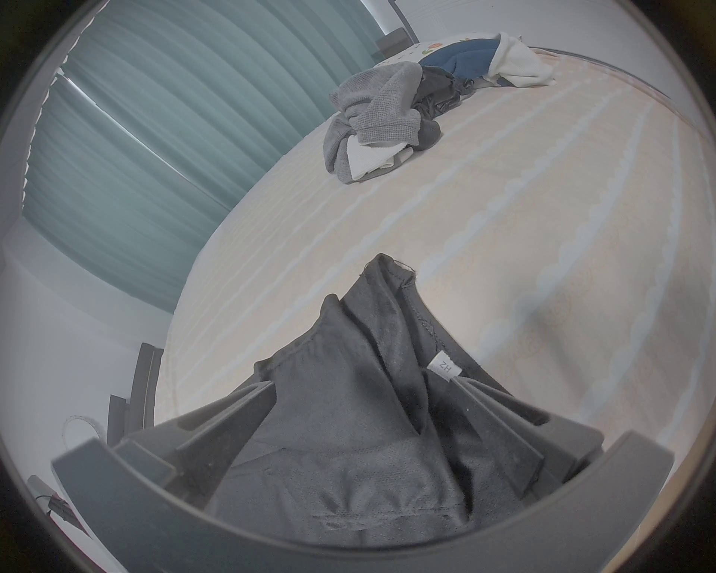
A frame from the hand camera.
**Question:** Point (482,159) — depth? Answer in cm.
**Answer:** 17.5 centimetres

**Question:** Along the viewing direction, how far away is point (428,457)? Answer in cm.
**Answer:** 8.5 centimetres

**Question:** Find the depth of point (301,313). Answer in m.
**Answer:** 0.220 metres

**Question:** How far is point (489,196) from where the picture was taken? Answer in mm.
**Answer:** 153 millimetres

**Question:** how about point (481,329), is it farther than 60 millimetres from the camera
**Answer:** yes

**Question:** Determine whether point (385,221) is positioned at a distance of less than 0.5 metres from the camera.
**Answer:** yes

